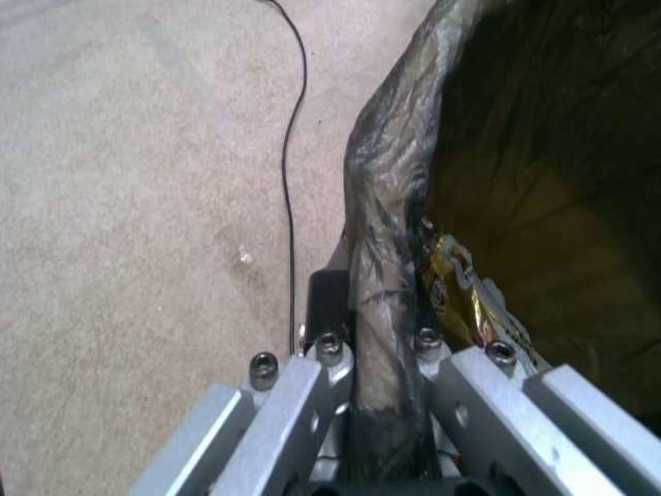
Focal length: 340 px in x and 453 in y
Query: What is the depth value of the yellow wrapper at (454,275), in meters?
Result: Looks like 0.283m.
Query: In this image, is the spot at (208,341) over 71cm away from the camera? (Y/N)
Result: N.
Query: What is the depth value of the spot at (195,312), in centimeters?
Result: About 46.7cm from the camera.
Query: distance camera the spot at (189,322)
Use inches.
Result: 18.1in, roughly.
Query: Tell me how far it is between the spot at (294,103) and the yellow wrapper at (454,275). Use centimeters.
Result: approx 49.9cm
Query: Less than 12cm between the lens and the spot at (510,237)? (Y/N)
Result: N.
